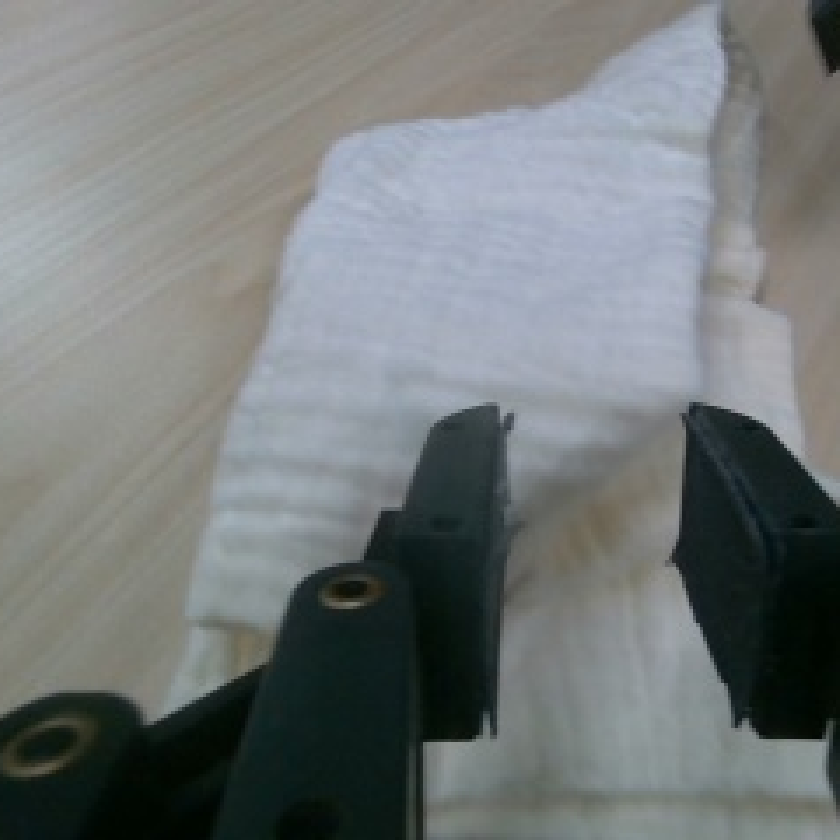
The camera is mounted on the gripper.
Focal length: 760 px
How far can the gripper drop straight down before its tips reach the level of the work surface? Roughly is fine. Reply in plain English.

To bring its tips level with the work surface, the hand must descend 58 millimetres.

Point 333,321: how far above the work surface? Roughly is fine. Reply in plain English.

Point 333,321 is 24 millimetres above the work surface.

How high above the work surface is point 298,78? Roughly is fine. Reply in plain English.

Relative to the work surface, the height of point 298,78 is 0 millimetres.

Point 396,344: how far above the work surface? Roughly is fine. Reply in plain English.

Relative to the work surface, the height of point 396,344 is 27 millimetres.

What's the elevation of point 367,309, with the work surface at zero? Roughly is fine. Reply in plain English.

Measured up from the work surface, point 367,309 is at 26 millimetres.

